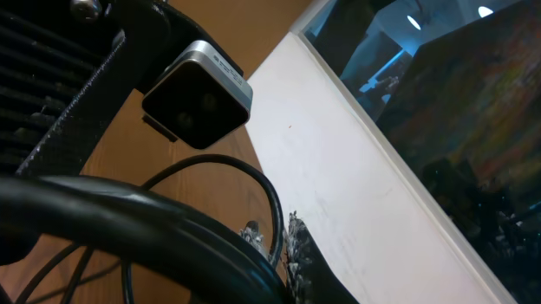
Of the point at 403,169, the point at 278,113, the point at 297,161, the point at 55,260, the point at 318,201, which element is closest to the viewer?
the point at 55,260

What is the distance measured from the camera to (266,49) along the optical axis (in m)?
1.085

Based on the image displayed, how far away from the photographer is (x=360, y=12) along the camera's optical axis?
971 millimetres

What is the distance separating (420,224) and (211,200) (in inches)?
19.12

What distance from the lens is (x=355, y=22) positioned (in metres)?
0.975

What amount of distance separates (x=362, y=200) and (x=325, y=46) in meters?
0.610

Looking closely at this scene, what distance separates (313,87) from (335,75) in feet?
0.339

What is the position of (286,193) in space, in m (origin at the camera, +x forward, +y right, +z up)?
(0.879, 0.050, -0.130)

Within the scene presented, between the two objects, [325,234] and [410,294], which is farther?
[325,234]

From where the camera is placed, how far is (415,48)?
38.12 inches

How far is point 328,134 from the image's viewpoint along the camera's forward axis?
0.825 m

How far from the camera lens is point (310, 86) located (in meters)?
0.923

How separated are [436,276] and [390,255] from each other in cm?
9.5

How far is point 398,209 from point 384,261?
12.1 centimetres

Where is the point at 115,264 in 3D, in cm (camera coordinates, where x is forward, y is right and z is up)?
(45.7, -25.3, -18.5)

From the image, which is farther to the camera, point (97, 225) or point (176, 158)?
point (176, 158)

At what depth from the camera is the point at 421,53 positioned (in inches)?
38.30

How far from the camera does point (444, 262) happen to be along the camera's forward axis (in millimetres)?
555

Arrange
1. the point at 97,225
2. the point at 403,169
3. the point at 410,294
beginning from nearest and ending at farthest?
the point at 97,225 < the point at 410,294 < the point at 403,169

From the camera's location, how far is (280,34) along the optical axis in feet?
3.458

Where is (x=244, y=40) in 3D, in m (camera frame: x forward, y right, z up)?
(1.032, -0.097, 0.411)

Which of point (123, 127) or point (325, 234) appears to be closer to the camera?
point (123, 127)

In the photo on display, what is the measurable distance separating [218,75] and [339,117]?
72.5 cm
